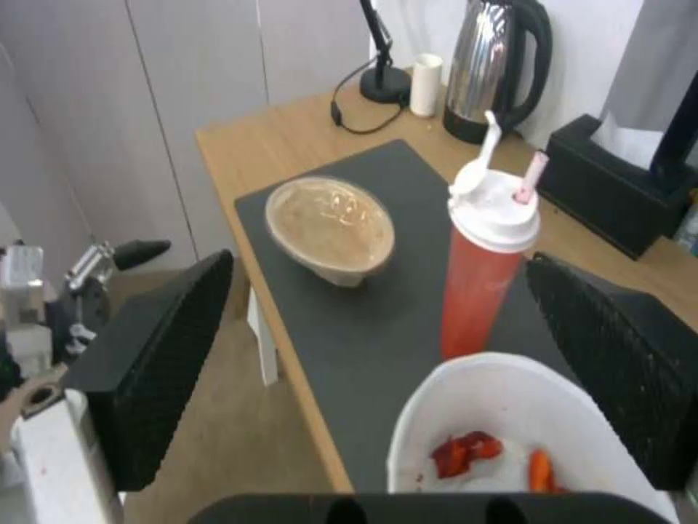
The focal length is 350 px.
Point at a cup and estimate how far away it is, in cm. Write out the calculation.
Location: (427, 64)
Opposite edges: (411, 83), (439, 86)
Size in pixels = sqrt((439 - 411)^2 + (86 - 83)^2) = 28 px
Physical size: about 6.5 cm
Distance = focal length * physical size / size in pixels = 350 * 6.5 / 28 = 81.2 cm
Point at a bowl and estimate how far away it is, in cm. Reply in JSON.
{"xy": [326, 220], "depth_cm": 58.4}
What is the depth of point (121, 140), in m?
1.300
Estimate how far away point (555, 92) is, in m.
0.748
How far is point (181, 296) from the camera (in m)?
0.095
